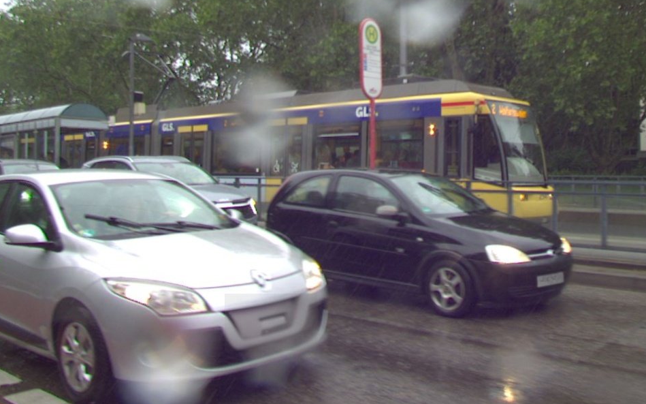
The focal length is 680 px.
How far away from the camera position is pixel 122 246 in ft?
19.3

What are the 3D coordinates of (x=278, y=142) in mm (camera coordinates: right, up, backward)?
(-1125, 1500, -17679)

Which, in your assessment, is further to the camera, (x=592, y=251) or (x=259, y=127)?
(x=259, y=127)

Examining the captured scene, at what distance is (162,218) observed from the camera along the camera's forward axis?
6.33 m

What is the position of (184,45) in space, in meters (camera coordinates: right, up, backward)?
(-9.42, 10.50, -46.74)

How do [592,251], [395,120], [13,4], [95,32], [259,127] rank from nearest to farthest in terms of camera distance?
[592,251], [395,120], [259,127], [95,32], [13,4]

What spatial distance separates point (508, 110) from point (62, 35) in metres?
49.1

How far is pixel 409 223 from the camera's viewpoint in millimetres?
6881

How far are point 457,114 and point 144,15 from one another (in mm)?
38671

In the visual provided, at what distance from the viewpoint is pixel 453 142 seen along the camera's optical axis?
549 inches

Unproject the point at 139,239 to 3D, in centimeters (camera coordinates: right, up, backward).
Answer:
(-146, -28, -562)

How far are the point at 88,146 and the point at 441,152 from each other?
50.6ft

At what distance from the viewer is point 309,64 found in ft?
132

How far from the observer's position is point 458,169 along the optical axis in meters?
14.1

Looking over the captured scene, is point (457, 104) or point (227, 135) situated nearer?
point (457, 104)

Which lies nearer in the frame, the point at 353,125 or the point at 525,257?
the point at 525,257

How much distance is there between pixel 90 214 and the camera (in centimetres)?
712

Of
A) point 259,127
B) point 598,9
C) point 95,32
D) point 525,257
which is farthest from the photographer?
point 95,32

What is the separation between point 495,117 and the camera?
48.5 ft

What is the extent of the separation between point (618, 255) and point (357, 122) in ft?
26.2

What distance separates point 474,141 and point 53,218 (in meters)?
12.3

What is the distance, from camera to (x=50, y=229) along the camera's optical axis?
5.44 meters

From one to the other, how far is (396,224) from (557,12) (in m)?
25.2
